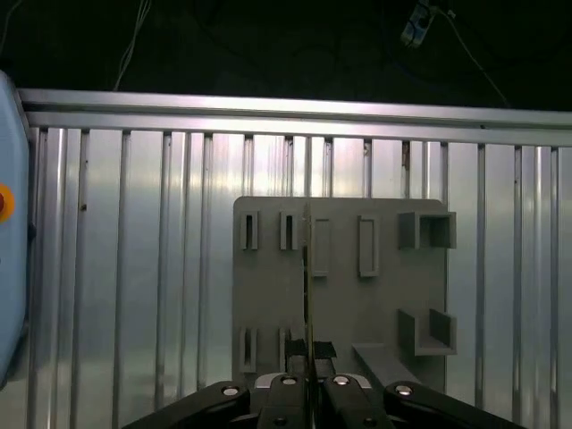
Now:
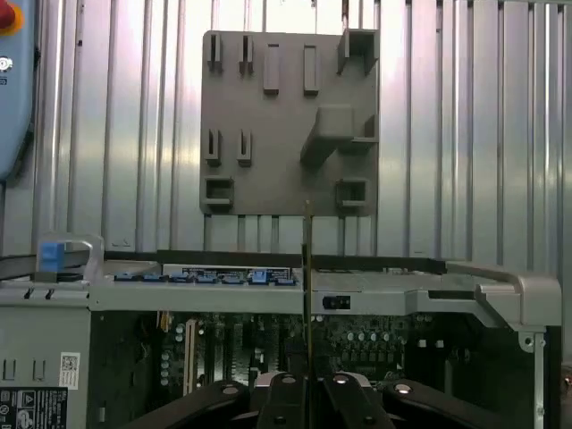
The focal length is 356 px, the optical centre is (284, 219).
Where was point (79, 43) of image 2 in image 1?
[83, 208]
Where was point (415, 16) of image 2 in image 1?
[488, 168]
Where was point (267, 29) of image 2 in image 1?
[313, 192]
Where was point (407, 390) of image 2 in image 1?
on the gripper
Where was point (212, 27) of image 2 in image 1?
[244, 189]
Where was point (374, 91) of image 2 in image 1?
[443, 269]
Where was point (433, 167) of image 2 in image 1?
[510, 358]
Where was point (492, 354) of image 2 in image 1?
out of view
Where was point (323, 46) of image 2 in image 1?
[383, 217]
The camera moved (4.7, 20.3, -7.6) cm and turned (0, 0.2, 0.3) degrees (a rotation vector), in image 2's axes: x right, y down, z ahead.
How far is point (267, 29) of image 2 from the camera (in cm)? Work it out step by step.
Match in image 1: (313, 192)
Lens distortion: small
Corrected for the turn = (313, 192) rotated by (0, -0.2, -0.3) degrees = (312, 192)
Disparity in y = 192 − 29 = 163 px
Pixels from centre = 192 − 219 = -27 px
Depth = (focal length × move down − pixels from centre × move ahead) ÷ disparity = (356 × 20.3 − (-27) × (-7.6)) ÷ 163 = (7226.8 − 205.2) ÷ 163 = 7021.6 ÷ 163 = 43.1 cm
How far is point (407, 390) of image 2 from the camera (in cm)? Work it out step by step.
Match in image 1: it moves with the camera, so can't triangulate
Depth by eye ≈ 10.8 cm
